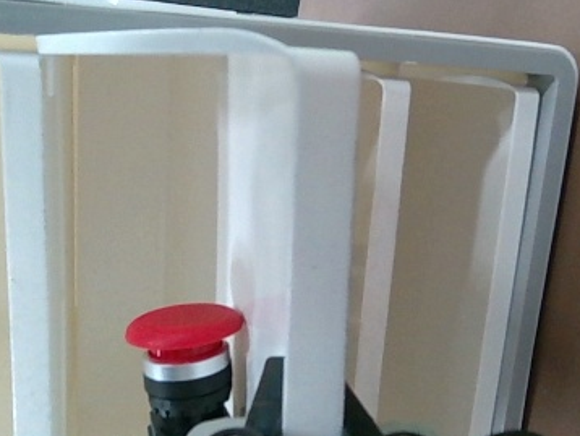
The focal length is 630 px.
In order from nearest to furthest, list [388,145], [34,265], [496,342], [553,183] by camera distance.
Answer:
[34,265], [388,145], [553,183], [496,342]

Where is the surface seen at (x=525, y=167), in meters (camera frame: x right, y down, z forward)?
(0.106, -0.023, 0.273)

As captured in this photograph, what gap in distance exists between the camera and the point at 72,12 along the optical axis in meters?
0.201

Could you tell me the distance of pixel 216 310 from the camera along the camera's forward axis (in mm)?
233

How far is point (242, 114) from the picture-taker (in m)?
0.232

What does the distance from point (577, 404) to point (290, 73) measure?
0.752 ft

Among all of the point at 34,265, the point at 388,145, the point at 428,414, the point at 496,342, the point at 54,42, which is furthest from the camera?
the point at 428,414

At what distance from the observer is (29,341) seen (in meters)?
0.228

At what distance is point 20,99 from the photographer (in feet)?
0.673

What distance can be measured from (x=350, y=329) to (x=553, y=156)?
118 mm

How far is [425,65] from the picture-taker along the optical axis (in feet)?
0.832

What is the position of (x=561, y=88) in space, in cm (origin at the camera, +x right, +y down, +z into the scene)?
(11.8, -5.6, 26.0)

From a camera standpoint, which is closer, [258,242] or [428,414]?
[258,242]

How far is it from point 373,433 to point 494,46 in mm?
177

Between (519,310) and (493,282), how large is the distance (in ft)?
0.058

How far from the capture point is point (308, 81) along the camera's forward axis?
0.115m

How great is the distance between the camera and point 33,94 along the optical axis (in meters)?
0.206

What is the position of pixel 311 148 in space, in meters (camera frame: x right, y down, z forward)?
(0.004, -0.013, 0.117)

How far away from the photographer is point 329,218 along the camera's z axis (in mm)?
121

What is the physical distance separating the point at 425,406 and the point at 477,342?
0.059 metres

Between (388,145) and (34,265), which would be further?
(388,145)

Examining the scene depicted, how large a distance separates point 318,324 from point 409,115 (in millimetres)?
143

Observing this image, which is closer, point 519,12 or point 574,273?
point 574,273
